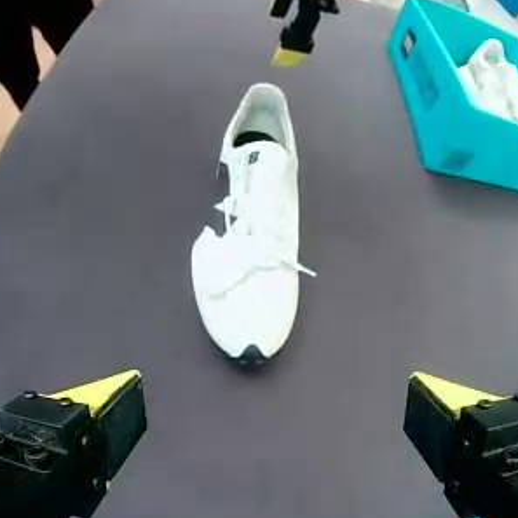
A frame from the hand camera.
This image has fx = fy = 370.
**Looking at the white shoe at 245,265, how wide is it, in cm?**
10.5 cm

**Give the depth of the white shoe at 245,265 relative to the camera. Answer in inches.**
13.0 in

